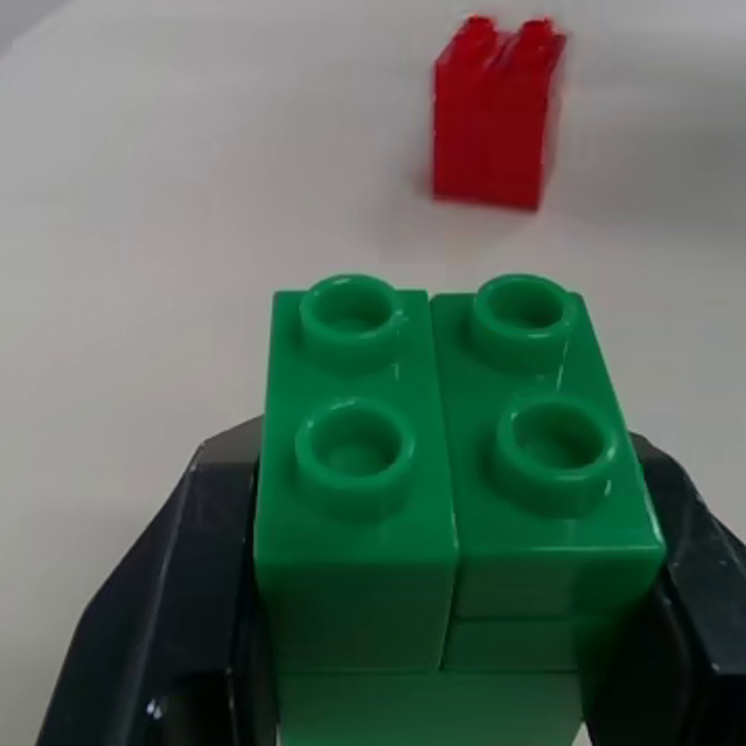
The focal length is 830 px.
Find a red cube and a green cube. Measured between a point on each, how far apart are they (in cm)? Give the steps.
Red cube: pixel (495, 80), depth ≈ 20.6 cm
Green cube: pixel (356, 557), depth ≈ 6.3 cm
Difference in the image plane ≈ 10.0 cm
Depth difference = 20.6 − 6.3 = 14.3 cm
Total distance = √(difference in the image plane² + depth difference²) = √(10.0² + 14.3²) = 17.4 cm
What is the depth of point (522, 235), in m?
0.21
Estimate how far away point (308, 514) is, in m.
0.07
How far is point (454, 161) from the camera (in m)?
0.22
